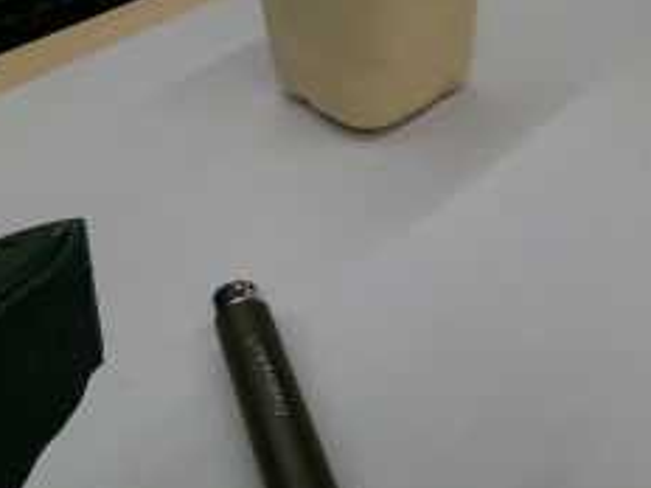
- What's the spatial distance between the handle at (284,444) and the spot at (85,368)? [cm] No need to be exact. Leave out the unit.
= 9
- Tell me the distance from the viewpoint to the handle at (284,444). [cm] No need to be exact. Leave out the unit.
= 17
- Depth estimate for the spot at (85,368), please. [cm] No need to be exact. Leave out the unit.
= 9
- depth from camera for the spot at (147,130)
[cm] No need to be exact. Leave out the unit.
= 31
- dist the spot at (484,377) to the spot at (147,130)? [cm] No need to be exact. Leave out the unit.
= 21
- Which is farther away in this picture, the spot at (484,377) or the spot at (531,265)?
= spot at (531,265)
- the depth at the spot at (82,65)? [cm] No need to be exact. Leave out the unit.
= 37
